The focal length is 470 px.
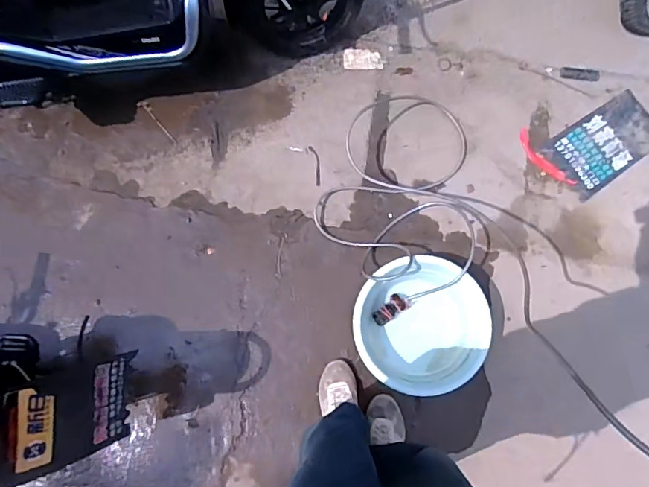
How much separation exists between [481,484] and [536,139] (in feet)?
3.261

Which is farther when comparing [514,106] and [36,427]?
[514,106]

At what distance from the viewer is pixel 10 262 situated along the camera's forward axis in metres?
1.435

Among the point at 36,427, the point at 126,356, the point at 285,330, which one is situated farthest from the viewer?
the point at 285,330

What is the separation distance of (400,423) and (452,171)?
737 mm

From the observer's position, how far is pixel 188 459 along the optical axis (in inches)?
50.53

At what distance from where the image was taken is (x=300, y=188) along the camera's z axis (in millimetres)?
1429

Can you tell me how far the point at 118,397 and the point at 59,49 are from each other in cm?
88.7

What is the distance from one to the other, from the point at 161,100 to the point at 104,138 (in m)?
0.208

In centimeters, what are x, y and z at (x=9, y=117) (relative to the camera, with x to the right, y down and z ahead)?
(-96.9, -38.9, 151.1)

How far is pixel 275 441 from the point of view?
4.259ft

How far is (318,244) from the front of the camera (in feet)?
4.538

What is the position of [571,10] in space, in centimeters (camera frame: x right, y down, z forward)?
(76.7, -72.5, 141.2)

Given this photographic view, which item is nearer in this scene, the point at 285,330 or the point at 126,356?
the point at 126,356

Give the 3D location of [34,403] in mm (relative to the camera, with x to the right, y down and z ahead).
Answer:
(-569, 316, 963)

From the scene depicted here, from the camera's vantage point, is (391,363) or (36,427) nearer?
(36,427)

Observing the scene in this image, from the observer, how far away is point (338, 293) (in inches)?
53.29

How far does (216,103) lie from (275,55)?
0.237m

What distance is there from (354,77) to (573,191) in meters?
0.746

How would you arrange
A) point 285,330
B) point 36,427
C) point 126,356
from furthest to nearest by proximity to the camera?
point 285,330
point 126,356
point 36,427

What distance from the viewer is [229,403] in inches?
51.90

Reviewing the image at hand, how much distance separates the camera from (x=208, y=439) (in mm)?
1297

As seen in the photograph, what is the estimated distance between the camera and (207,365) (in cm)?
135.0
